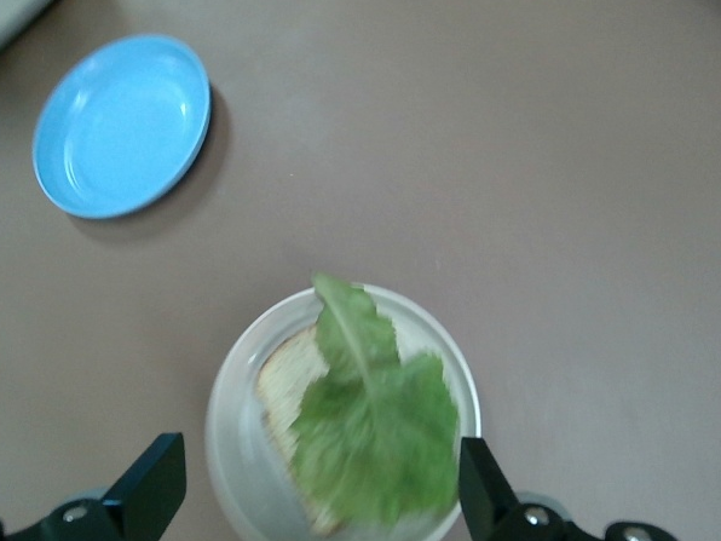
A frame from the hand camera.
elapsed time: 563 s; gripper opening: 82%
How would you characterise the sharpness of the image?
Somewhat soft and slightly blurry.
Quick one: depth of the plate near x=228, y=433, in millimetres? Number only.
350
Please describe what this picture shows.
A green lettuce leaf lies over a slice of bread on a white plate, with an empty blue plate nearby and two black gripper fingers at the bottom edge of the view.
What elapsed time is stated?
The stated elapsed time is 563 s.
